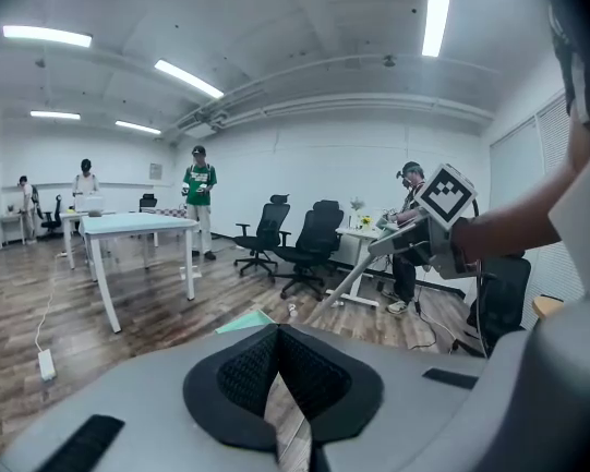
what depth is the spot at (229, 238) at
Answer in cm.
Around 393.9 cm

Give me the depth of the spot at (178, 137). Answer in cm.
Around 430.4 cm

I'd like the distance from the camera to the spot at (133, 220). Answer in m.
Around 0.933 m

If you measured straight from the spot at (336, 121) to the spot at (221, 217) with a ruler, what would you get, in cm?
Around 331.7 cm

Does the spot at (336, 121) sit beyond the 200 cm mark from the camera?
Yes

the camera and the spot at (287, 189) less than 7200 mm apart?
Yes

